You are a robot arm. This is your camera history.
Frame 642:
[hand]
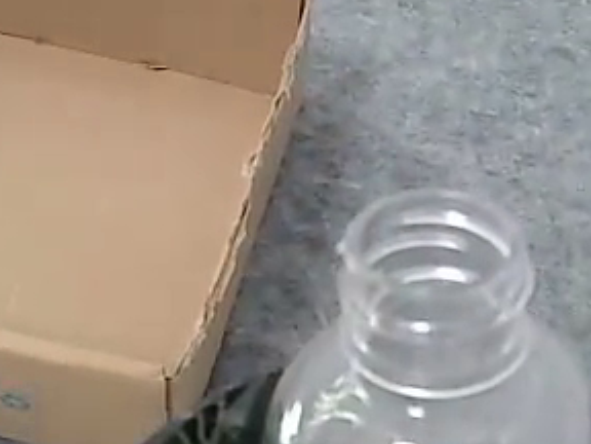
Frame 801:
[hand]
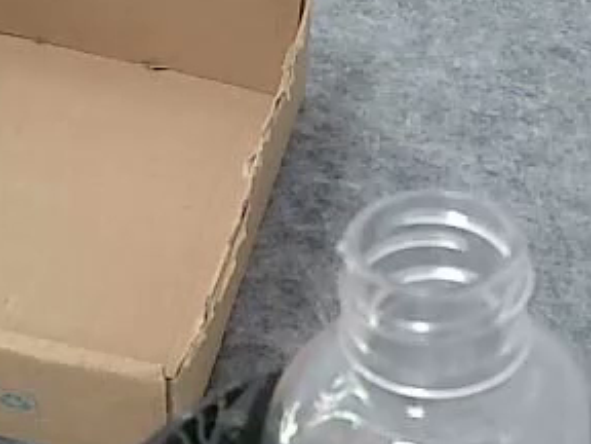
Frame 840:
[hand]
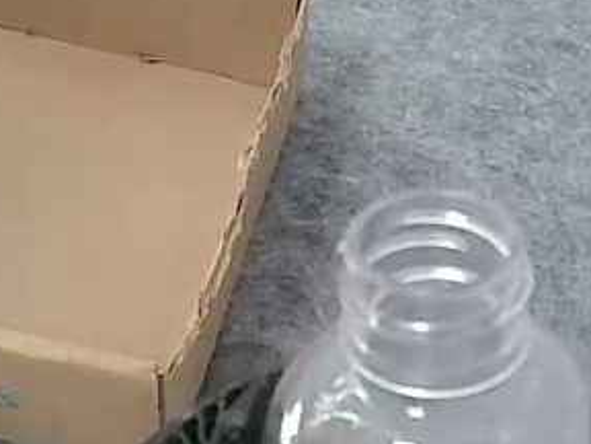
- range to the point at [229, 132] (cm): 35.0
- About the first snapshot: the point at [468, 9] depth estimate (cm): 46.0
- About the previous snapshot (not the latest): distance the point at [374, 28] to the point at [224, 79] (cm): 7.0
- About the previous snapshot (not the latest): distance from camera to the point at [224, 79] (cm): 37.9
